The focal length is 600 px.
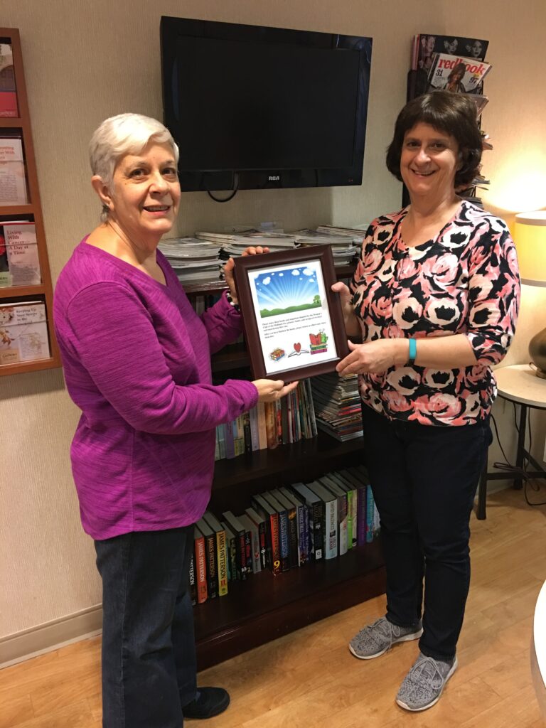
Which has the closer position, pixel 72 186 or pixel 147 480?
pixel 147 480

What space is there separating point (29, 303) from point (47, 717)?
120 cm

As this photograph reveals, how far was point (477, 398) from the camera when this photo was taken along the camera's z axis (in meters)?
1.56

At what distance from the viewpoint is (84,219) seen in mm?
1715

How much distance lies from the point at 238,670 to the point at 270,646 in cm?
14

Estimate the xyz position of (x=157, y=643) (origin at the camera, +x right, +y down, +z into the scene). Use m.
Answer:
(-0.27, 0.65, 1.38)

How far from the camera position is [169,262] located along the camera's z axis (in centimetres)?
155

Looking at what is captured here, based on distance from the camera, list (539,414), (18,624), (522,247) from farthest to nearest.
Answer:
(539,414) → (522,247) → (18,624)

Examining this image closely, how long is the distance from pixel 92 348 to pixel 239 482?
82 centimetres

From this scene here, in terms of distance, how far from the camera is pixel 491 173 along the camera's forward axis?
244cm

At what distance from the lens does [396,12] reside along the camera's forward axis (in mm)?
2010

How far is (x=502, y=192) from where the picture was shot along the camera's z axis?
8.18 feet

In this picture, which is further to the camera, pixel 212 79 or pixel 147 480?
pixel 212 79

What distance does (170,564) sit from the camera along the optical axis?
4.50 ft

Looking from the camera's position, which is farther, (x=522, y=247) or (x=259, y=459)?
(x=522, y=247)

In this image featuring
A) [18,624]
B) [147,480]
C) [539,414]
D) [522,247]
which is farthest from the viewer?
[539,414]

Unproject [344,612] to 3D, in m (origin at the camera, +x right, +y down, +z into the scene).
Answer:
(0.25, 0.87, 2.10)

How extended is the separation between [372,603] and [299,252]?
1.33 meters

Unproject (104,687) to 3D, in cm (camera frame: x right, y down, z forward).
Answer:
(-40, 76, 140)

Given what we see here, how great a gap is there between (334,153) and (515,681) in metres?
1.72

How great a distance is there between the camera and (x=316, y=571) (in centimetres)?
210

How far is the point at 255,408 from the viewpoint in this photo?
1.92 m

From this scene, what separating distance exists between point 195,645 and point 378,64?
1977 mm
